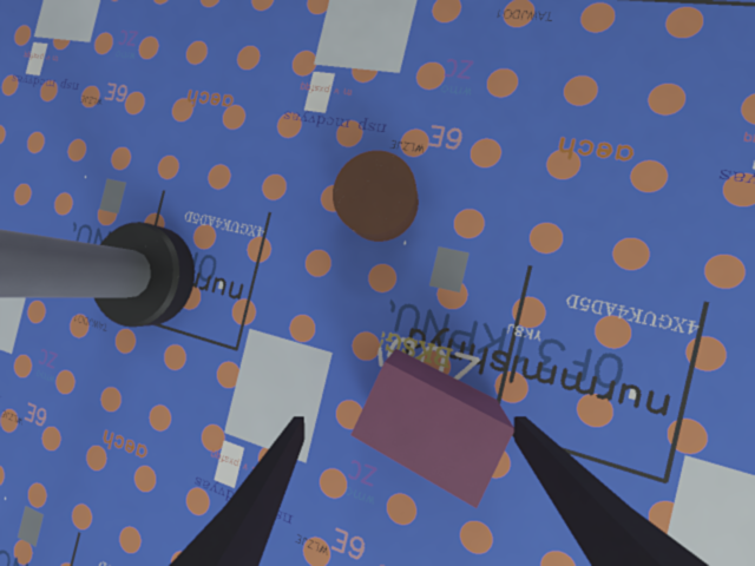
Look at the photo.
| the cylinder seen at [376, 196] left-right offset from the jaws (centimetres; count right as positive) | -1.5 |
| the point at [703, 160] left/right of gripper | right |
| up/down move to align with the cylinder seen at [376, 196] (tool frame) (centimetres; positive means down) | -11.0 |
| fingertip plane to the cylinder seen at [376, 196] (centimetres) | 10.2 |
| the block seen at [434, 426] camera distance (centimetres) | 17.9 |
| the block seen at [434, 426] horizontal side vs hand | right |
